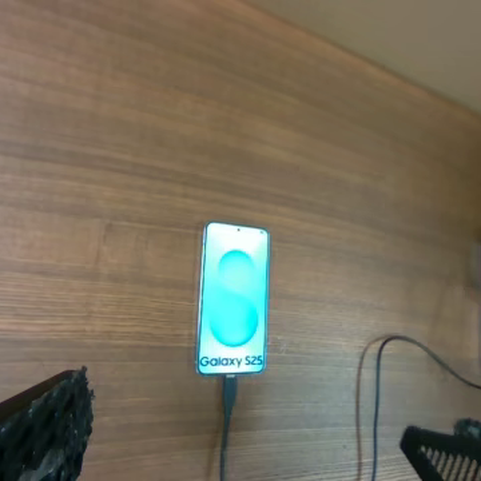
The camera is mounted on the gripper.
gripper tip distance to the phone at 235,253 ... 347 mm
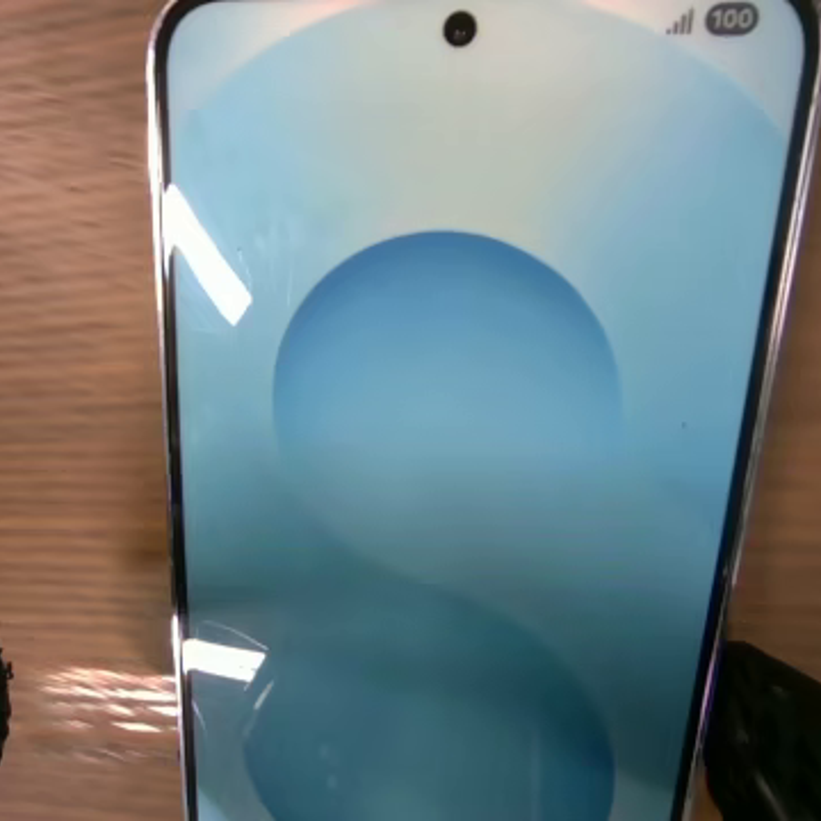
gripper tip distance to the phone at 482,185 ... 63 mm
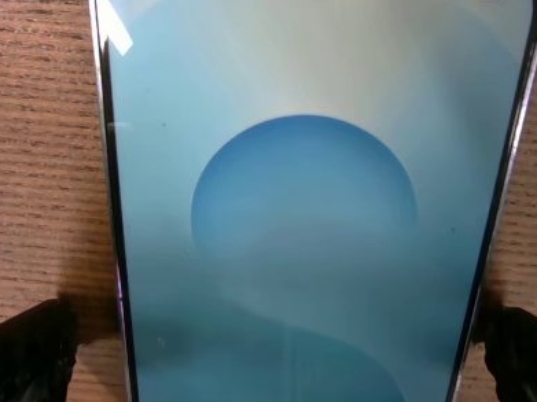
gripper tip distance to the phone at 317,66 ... 55 mm
